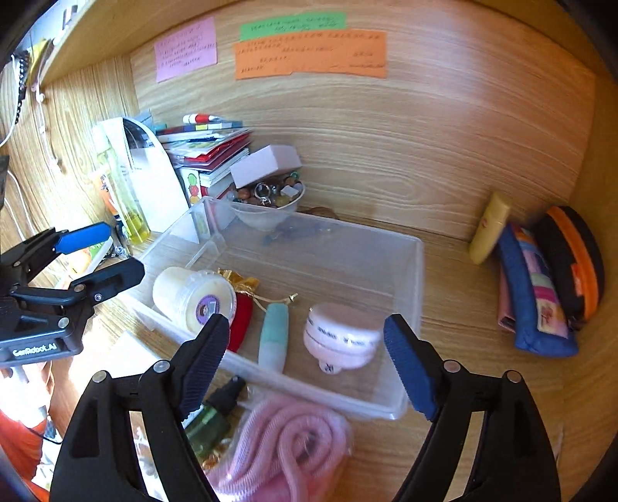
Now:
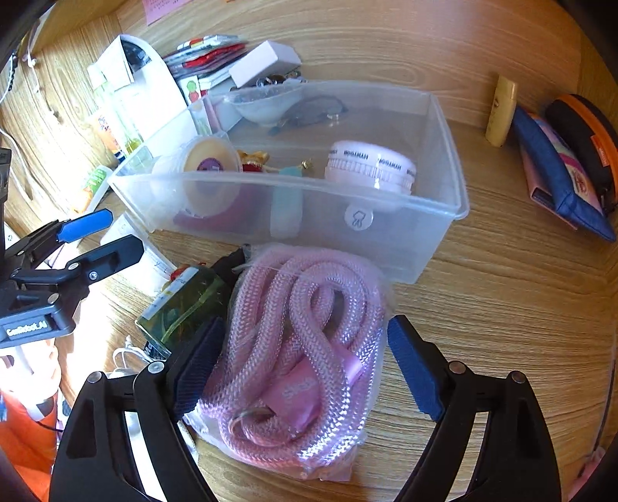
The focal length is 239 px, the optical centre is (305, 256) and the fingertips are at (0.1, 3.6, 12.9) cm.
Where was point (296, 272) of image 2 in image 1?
[284, 422]
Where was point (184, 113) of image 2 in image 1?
[184, 218]
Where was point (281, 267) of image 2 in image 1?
[273, 416]
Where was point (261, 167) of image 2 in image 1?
[252, 297]
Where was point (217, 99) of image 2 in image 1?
[215, 202]
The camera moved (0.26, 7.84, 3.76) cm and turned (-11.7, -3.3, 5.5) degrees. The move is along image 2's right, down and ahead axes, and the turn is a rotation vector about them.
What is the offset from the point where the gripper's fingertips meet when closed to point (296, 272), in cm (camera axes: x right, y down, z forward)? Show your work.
In image 1: (284, 422)
Lens distortion: too large to triangulate
Depth by eye: about 11.9 cm
Right of the camera = (x - centre x) * depth / focal length = (296 - 305) * 11.9 / 239 = -0.4 cm
Down from the camera = (y - centre y) * depth / focal length = (272 - 256) * 11.9 / 239 = 0.8 cm
From the fingertips = (right, down, depth) - fingertips = (-0.4, 0.8, 11.9) - (0.1, 3.6, 12.9) = (-0.5, -2.8, -1.0) cm
Would the fingertips close on that exact spot? no
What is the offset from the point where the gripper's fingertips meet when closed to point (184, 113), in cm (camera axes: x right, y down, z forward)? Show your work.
In image 1: (184, 218)
Lens distortion: too large to triangulate
Depth by eye: about 20.6 cm
Right of the camera: about -13.4 cm
Down from the camera: about -15.9 cm
From the fingertips = (right, down, depth) - fingertips = (-13.4, -15.9, 20.6) - (0.1, 3.6, 12.9) = (-13.5, -19.5, 7.7) cm
Would the fingertips close on that exact spot? no
